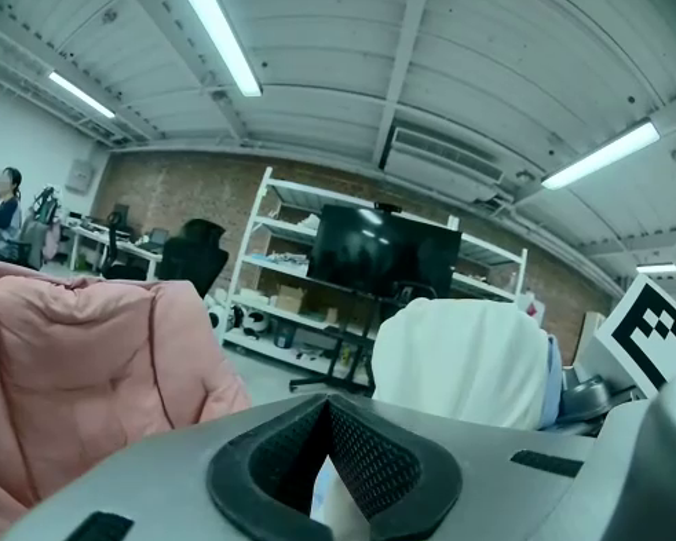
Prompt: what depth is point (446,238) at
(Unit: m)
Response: Looks like 1.605 m.

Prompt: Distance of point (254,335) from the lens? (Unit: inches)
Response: Depth: 81.0 in.

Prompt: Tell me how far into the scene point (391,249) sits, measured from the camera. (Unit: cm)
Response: I'd say 171.8 cm.

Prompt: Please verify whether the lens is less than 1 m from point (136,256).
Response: No

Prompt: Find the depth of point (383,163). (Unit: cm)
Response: Roughly 257.9 cm.

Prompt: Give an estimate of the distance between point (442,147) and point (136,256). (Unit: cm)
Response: Best guess: 381.7 cm.

